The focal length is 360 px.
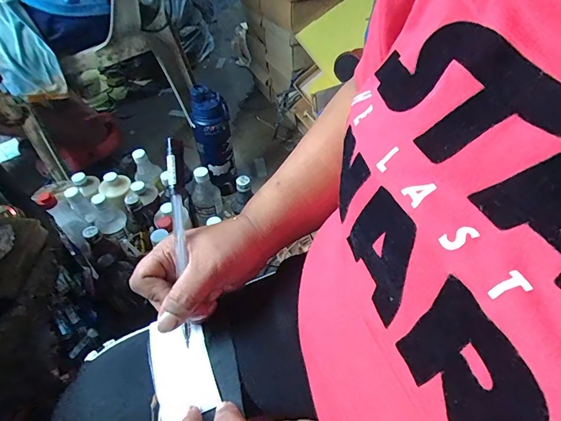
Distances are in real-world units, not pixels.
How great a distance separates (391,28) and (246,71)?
1.39 metres

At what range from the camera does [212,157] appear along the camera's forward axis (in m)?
0.90

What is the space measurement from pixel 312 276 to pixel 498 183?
15.8 cm

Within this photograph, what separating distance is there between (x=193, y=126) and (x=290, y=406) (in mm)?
690

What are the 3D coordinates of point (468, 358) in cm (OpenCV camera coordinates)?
(6.6, 5.1, 12.7)

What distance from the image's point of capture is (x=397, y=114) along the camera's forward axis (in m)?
0.17

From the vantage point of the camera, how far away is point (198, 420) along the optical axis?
24.1 cm

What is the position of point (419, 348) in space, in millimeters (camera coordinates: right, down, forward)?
(58, 57, 151)

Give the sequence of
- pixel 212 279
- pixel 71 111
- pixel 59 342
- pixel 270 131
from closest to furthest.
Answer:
pixel 212 279
pixel 59 342
pixel 71 111
pixel 270 131

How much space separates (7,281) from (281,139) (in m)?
0.82

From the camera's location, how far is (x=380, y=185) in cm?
16.9

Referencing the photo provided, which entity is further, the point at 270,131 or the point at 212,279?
the point at 270,131

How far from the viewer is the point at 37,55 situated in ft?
2.32

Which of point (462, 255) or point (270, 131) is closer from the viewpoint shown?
point (462, 255)

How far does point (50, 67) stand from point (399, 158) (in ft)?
2.69

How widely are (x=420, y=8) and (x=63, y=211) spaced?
2.543 ft

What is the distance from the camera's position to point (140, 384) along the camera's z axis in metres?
0.28

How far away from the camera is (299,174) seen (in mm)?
329

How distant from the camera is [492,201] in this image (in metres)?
0.13

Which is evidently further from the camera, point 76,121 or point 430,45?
point 76,121

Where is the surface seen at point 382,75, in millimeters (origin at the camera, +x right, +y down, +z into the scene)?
(59, -78, 211)

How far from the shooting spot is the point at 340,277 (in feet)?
0.73

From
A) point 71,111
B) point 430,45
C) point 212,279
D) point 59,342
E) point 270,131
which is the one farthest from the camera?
point 270,131
